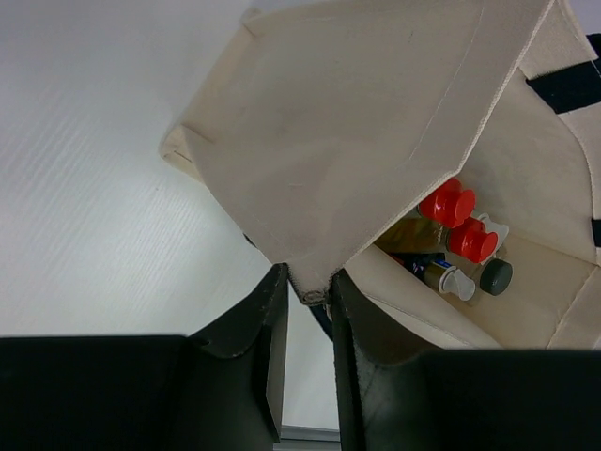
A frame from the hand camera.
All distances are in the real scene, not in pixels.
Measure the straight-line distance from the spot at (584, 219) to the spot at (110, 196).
About 38.4 cm

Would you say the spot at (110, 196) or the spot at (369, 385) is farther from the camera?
The spot at (110, 196)

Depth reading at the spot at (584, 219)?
About 29.0 cm

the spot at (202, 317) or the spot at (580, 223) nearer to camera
The spot at (580, 223)

